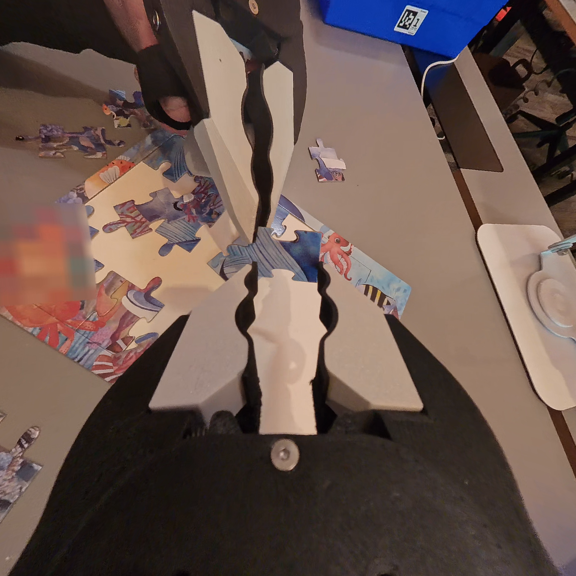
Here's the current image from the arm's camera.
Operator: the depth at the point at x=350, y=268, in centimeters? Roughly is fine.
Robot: The point at x=350, y=268 sits about 25 centimeters away.
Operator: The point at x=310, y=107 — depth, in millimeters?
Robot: The depth is 303 millimeters.
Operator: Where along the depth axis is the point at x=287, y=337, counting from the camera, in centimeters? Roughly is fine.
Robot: It's 21 centimeters away.
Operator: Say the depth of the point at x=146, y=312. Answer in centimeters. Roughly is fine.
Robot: 18 centimeters, roughly.
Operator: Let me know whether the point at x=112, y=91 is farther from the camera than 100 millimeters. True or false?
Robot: True.
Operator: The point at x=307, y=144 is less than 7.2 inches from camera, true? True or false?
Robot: False.
